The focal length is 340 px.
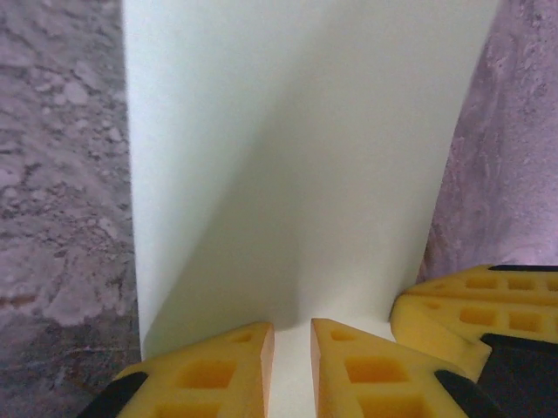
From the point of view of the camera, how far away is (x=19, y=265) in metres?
0.05

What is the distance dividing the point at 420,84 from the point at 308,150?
3.8 cm

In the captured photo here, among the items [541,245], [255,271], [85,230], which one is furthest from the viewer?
[541,245]

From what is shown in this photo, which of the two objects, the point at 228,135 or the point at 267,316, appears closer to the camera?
the point at 228,135

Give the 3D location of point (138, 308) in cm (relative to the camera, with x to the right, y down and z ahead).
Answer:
(-2.9, 2.0, 6.7)

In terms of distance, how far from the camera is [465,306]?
0.11 metres

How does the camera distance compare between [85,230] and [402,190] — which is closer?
[85,230]

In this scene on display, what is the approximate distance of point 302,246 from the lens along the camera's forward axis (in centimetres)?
8.3

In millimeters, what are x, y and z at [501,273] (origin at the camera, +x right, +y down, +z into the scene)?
(79, 23, 122)

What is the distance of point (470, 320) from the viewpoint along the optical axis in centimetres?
10.6

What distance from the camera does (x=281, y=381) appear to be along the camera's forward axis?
100 mm

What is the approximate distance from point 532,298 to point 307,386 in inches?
2.98

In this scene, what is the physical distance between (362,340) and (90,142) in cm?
6.5

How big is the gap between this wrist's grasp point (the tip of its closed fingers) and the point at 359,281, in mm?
28

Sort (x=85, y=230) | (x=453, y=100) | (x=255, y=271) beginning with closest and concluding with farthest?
(x=85, y=230)
(x=255, y=271)
(x=453, y=100)

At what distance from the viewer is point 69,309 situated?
60mm

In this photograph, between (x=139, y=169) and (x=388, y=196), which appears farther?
(x=388, y=196)

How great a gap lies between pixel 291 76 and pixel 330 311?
0.07 metres

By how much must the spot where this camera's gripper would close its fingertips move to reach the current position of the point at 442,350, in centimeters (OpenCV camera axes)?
(4.6, 0.7, 0.8)

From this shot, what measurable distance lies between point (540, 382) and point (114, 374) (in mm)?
98

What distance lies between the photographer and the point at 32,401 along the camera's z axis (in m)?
0.06

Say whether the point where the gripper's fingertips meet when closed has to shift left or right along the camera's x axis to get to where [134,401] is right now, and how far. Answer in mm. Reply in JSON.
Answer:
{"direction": "left", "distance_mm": 25}

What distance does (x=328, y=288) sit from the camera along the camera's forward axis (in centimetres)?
9.6

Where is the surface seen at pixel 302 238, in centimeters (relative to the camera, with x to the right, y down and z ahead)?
(0.5, 0.7, 8.2)

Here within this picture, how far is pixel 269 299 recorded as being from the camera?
3.30 inches

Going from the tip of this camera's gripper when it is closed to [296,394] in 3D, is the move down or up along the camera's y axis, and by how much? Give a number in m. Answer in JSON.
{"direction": "down", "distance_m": 0.024}
